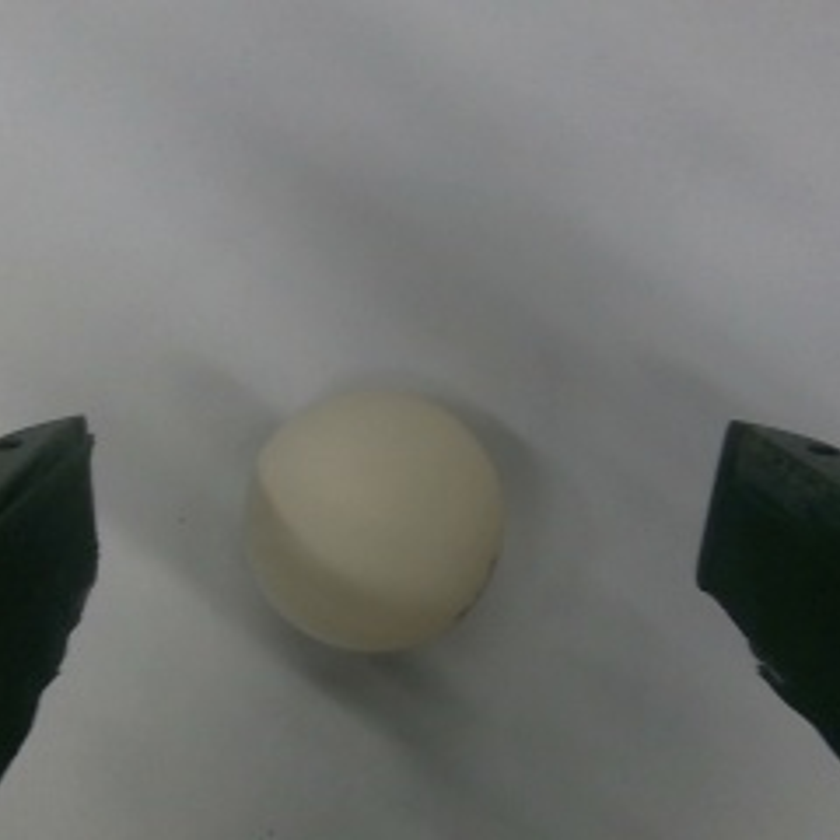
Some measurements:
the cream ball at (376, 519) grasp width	38 millimeters
